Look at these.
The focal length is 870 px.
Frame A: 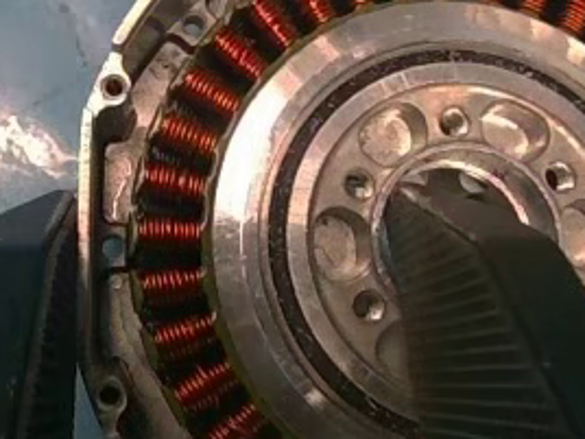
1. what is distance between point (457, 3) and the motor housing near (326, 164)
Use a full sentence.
From point (457, 3) to the motor housing near (326, 164) it is 25 mm.
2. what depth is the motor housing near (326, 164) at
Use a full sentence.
The scene depth at the motor housing near (326, 164) is 101 mm.
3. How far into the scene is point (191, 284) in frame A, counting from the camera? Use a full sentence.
Relative to the camera, point (191, 284) in frame A sits at a depth of 98 mm.
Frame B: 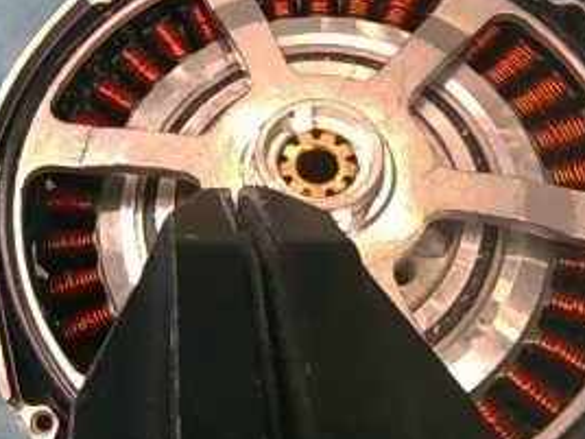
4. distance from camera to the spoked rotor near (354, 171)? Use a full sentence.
Judging by eye, the spoked rotor near (354, 171) is 114 mm from the camera.
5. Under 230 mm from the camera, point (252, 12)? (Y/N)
Y.
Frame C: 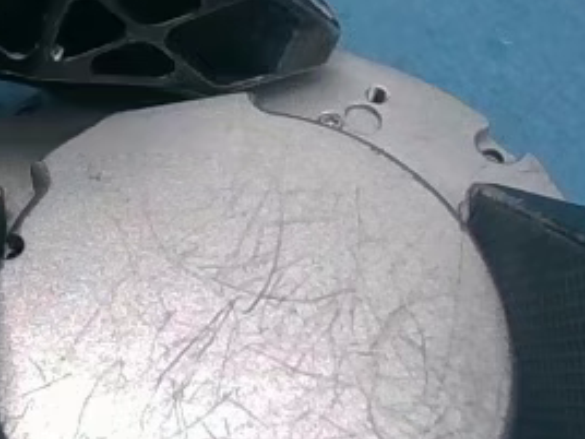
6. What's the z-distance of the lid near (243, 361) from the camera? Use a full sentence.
Along the camera's viewing axis, the lid near (243, 361) is 91 mm out.
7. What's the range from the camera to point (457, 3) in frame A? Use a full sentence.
Point (457, 3) in frame A is at a depth of 105 mm.
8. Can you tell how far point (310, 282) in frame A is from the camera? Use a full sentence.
The range from the camera to point (310, 282) in frame A is 100 mm.
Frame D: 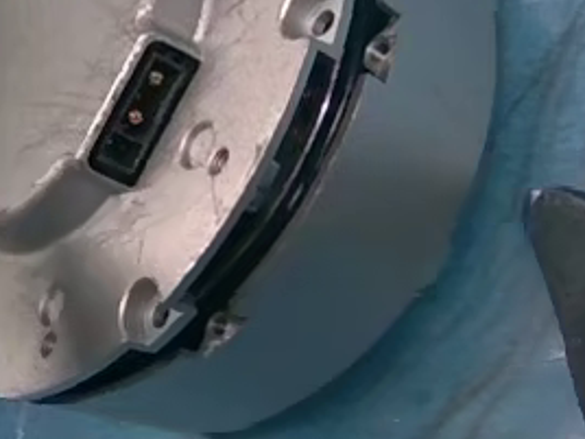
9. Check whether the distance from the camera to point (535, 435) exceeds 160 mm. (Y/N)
N.
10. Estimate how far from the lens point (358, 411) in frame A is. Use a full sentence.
The scene depth at point (358, 411) in frame A is 101 mm.
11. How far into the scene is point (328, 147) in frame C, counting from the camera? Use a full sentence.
Point (328, 147) in frame C has a depth from the camera of 107 mm.
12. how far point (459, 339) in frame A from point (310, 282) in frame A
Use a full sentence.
The straight-line distance between point (459, 339) in frame A and point (310, 282) in frame A is 20 mm.
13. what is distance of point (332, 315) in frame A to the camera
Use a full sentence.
The image puts point (332, 315) in frame A at a depth of 100 mm.
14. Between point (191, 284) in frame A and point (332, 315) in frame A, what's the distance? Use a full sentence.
The real-world distance between point (191, 284) in frame A and point (332, 315) in frame A is approximately 16 mm.
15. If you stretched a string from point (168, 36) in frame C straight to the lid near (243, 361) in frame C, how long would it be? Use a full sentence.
A string stretched from point (168, 36) in frame C to the lid near (243, 361) in frame C would measure 41 mm.
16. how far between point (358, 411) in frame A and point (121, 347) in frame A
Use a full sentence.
In the real scene, point (358, 411) in frame A and point (121, 347) in frame A are separated by 27 mm, point to point.
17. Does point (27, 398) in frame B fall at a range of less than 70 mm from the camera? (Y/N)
N.
